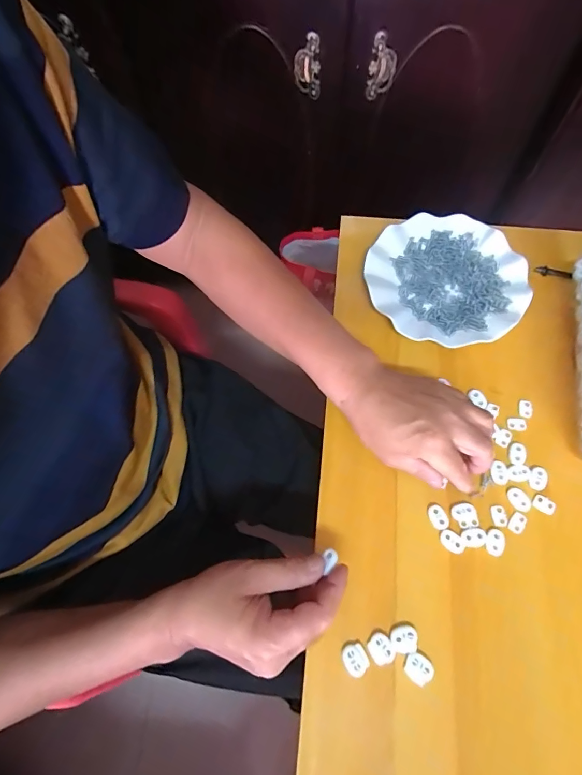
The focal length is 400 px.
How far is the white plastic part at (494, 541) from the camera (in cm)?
36.4
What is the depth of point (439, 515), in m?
0.373
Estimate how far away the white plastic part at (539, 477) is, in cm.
38.5
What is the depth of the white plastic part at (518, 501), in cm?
38.0
